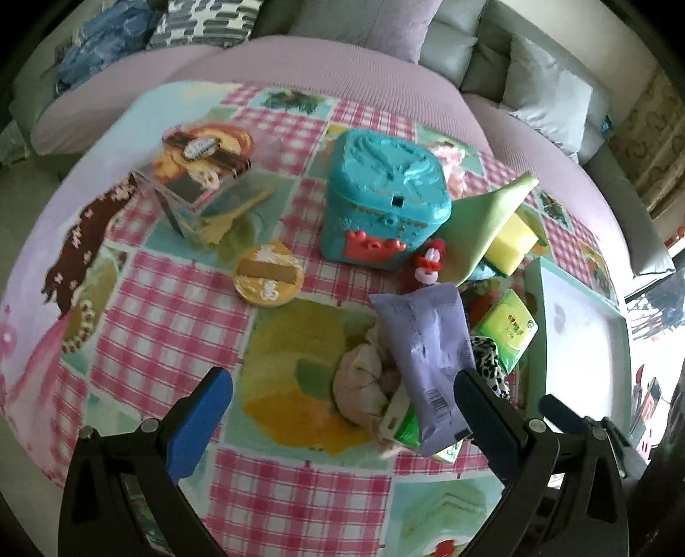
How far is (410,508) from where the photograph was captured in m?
0.14

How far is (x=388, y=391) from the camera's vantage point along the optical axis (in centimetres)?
16.5

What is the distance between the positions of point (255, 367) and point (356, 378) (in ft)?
0.23

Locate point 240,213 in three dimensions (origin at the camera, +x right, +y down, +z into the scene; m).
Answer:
(-0.089, -0.072, 0.213)

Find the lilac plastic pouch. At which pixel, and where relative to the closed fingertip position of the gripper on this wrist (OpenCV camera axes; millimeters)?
(424, 364), offset (46, 4, 7)

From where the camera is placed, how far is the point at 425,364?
0.453 ft

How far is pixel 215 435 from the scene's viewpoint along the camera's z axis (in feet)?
0.47

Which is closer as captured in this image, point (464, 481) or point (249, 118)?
point (464, 481)

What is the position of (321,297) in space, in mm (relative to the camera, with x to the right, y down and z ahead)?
(-15, 2, 200)

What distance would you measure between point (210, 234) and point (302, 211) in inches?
3.35

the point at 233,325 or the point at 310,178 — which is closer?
the point at 233,325

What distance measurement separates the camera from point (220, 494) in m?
0.12

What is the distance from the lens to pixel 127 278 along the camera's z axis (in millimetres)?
168

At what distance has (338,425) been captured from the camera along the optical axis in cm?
16.5

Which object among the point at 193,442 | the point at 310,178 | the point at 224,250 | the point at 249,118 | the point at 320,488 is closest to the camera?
the point at 193,442

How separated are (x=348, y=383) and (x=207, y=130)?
0.23 metres

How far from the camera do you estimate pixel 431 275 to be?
0.18 meters

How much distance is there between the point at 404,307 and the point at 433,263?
1.70 inches
